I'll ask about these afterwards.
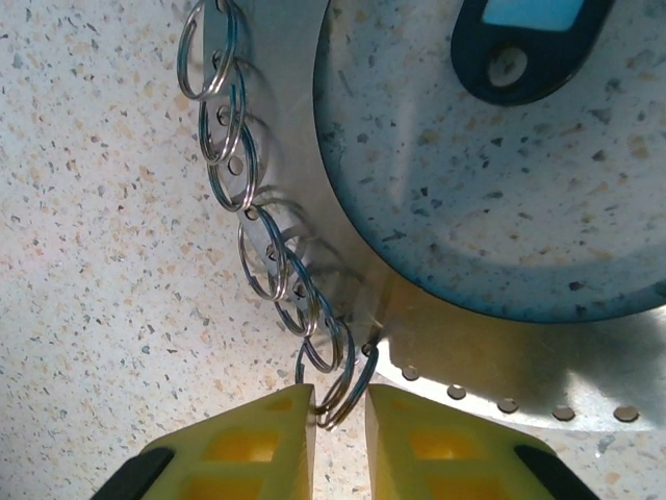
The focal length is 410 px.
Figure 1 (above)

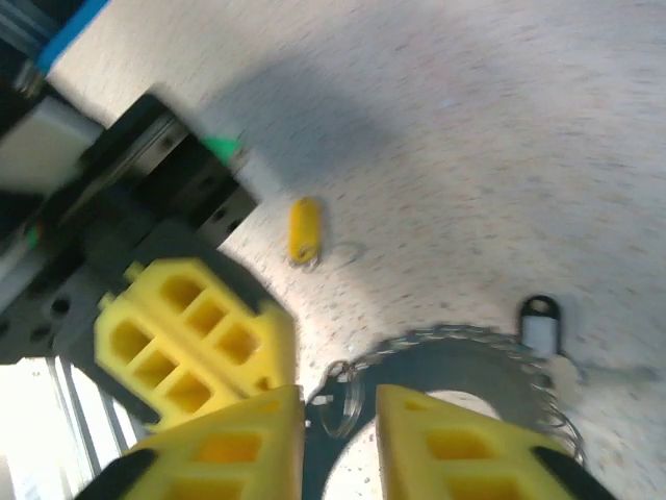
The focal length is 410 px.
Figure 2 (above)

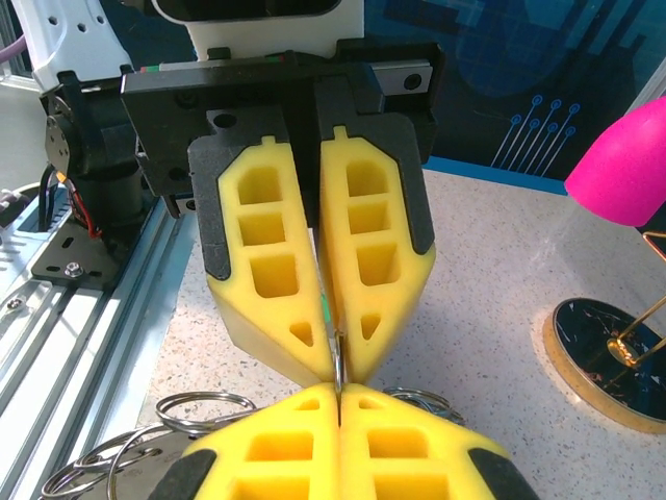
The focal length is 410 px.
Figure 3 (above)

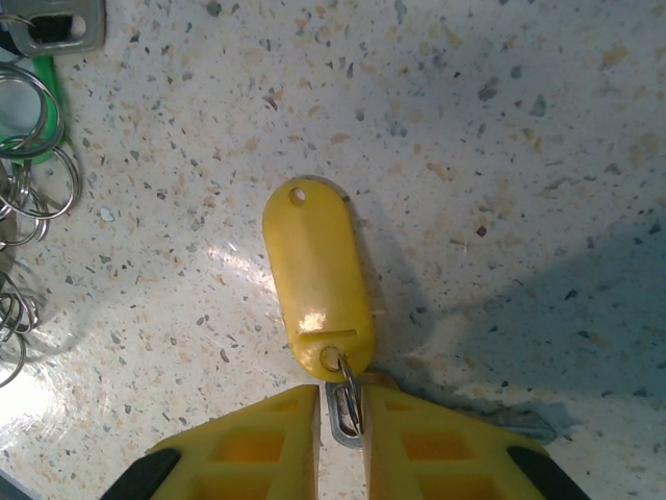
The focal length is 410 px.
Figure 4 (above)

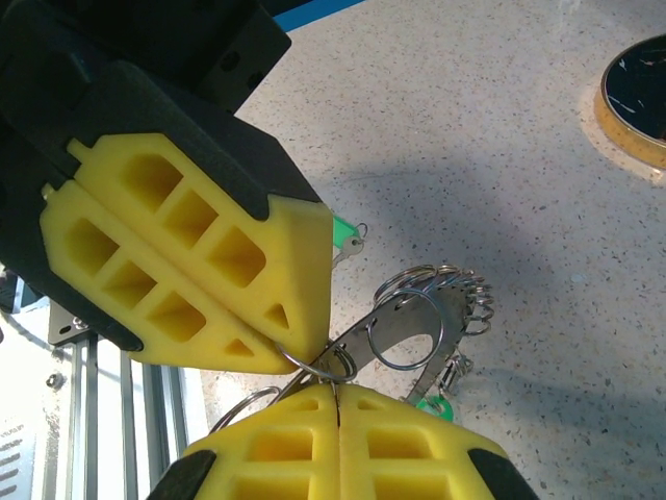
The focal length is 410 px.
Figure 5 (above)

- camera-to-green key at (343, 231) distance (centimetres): 34
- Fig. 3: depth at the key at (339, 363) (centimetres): 9
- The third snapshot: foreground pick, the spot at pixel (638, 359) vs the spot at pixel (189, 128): spot at pixel (189, 128)
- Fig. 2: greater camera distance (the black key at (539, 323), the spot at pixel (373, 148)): spot at pixel (373, 148)
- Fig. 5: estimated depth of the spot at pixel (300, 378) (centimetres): 10
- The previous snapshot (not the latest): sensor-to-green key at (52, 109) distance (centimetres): 11
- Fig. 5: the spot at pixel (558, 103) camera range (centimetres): 37
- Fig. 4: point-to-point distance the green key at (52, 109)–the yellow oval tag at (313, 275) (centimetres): 9
